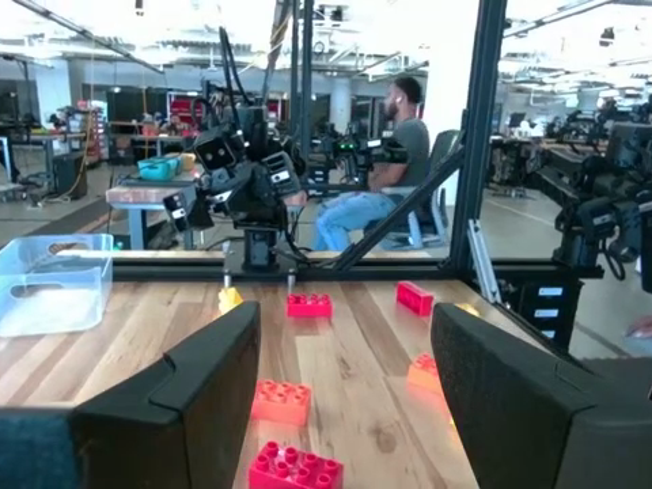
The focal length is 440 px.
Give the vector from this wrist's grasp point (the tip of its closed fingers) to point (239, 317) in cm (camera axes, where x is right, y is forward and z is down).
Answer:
(-2.6, -1.7, -0.5)

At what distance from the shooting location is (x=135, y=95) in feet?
14.77

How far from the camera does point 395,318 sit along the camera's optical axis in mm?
632

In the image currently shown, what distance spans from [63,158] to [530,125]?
4.93 m

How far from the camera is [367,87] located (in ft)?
14.49

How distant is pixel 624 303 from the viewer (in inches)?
122.09

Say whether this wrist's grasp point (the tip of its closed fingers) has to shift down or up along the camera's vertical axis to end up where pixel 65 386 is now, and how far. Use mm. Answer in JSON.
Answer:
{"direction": "down", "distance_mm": 123}

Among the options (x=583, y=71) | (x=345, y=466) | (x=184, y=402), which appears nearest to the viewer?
(x=184, y=402)

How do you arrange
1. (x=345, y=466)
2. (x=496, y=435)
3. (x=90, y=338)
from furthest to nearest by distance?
(x=90, y=338), (x=345, y=466), (x=496, y=435)

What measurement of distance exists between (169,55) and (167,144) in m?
0.89

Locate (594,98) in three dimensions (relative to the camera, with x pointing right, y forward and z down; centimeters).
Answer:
(275.5, 457.0, -150.1)

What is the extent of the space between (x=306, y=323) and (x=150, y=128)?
4521mm

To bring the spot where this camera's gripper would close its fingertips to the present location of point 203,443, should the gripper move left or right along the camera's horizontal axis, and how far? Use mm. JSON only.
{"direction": "left", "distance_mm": 25}

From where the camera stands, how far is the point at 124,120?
4.55 m

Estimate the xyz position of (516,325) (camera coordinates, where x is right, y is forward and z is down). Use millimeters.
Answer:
(272, 632, 115)

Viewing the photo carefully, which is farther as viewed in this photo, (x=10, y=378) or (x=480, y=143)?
(x=480, y=143)

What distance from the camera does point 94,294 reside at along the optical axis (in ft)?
1.80

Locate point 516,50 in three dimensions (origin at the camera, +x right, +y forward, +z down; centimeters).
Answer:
(198.1, 461.2, -201.2)

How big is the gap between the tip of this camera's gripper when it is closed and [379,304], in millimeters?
580

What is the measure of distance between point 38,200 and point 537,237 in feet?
16.25

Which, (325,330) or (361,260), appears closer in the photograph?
(325,330)

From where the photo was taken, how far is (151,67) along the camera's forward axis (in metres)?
4.41

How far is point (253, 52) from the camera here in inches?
170.13

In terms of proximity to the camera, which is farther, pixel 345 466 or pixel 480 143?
pixel 480 143

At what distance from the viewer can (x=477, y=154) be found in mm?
743

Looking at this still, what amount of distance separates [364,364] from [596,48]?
520.7cm

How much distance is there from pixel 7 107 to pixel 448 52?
4.44 metres
